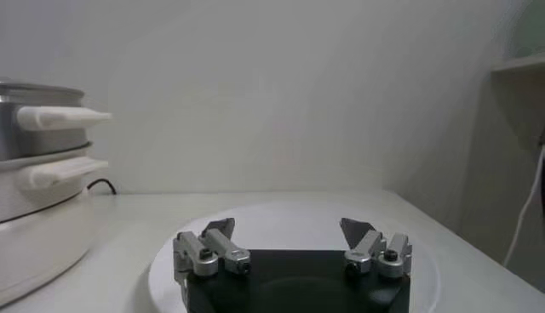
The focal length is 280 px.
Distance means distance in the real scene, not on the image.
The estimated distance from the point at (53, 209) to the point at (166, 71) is 39.1 centimeters.
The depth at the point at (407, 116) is 63.7 centimeters.
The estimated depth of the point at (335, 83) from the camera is 61.8 centimeters.
